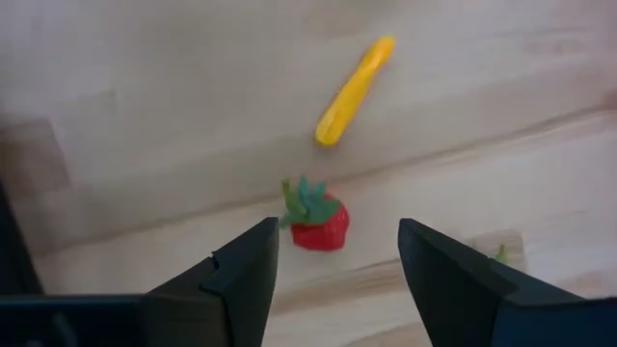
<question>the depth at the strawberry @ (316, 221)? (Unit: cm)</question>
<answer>Seen from the camera, the strawberry @ (316, 221) lies at a depth of 16.5 centimeters.</answer>
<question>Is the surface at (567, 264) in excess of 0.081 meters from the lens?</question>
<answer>Yes.</answer>
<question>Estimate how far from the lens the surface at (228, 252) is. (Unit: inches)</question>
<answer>The surface at (228, 252) lies at roughly 3.0 inches from the camera.</answer>
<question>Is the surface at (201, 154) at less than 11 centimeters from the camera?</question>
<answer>No.</answer>
